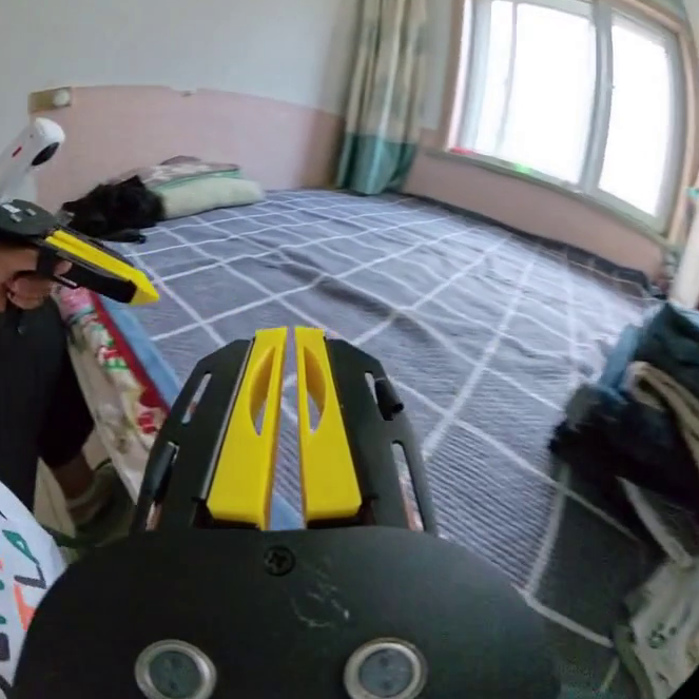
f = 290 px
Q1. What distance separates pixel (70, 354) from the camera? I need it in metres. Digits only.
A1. 0.311

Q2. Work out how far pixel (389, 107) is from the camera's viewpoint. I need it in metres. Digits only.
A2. 1.377

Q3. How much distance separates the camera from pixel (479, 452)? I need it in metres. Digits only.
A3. 0.312

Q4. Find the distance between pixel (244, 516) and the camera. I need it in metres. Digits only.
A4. 0.057

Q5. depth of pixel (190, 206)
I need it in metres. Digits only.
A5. 0.800

